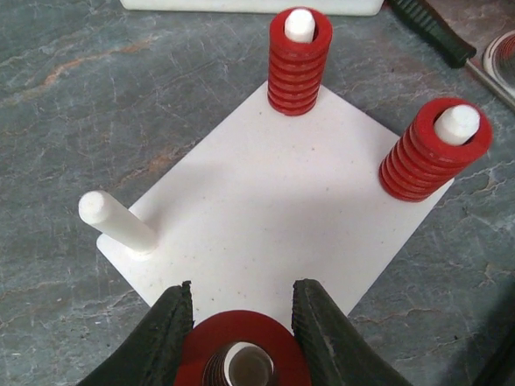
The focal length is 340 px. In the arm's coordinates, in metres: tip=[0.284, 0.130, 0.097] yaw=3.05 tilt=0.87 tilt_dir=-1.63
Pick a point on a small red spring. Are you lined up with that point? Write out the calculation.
Small red spring: at (298, 63)
Spot straight below the gripper: (235, 301)
Offset right in the image: about 0.028 m
Offset up in the image: about 0.108 m
Image right, in the arm's axes = (cos(yaw), sin(yaw)) = (cos(3.05), sin(3.05)) = (-0.996, 0.091)
Image up, in the arm's axes = (-sin(yaw), cos(yaw)) = (-0.091, -0.996)
Move = offset right * image right + offset up * image up = 0.028 * (-0.996, 0.091) + 0.108 * (-0.091, -0.996) = (-0.038, -0.105) m
Goal = tip + move = (0.284, 0.130) + (-0.038, -0.105) = (0.246, 0.025) m
Distance to move = sqrt((-0.038)^2 + (-0.105)^2) = 0.112 m
Lined up (within 0.02 m)? 0.112 >= 0.02, so no
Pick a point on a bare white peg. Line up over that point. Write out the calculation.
Bare white peg: at (101, 211)
Spot straight below the gripper: (235, 301)
Offset right in the image: about -0.051 m
Offset up in the image: about 0.033 m
Image right, in the arm's axes = (cos(yaw), sin(yaw)) = (cos(3.05), sin(3.05)) = (-0.996, 0.091)
Image up, in the arm's axes = (-sin(yaw), cos(yaw)) = (-0.091, -0.996)
Move = offset right * image right + offset up * image up = -0.051 * (-0.996, 0.091) + 0.033 * (-0.091, -0.996) = (0.048, -0.038) m
Goal = tip + move = (0.284, 0.130) + (0.048, -0.038) = (0.332, 0.092) m
Distance to move = sqrt(0.048^2 + (-0.038)^2) = 0.061 m
Already lined up (within 0.02 m)? 0.061 >= 0.02, so no
